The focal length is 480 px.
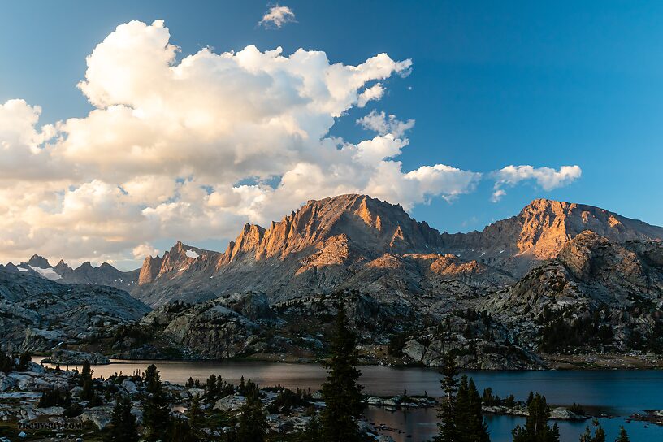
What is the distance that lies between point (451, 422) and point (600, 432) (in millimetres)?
27126

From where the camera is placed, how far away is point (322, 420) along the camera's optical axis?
49.9 m

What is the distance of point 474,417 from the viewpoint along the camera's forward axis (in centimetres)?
6291

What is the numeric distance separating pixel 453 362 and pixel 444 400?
23.3 ft

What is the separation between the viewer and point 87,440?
232ft

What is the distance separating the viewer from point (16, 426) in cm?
7581

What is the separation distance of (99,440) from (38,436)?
9067 millimetres

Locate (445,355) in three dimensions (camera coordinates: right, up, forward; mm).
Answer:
(17577, -20704, 73375)

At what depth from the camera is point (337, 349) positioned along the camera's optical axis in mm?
51188

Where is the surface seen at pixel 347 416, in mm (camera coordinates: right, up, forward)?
(1617, -19938, 48625)

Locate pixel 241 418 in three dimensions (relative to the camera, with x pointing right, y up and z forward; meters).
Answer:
(-12.19, -26.75, 64.69)

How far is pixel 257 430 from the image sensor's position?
6419 cm

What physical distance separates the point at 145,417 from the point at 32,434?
15673mm

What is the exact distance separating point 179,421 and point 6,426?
31734 mm

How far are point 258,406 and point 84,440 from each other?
27.5m

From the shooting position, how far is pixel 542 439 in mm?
66812

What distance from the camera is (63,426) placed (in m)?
79.4

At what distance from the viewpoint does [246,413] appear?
64.9m
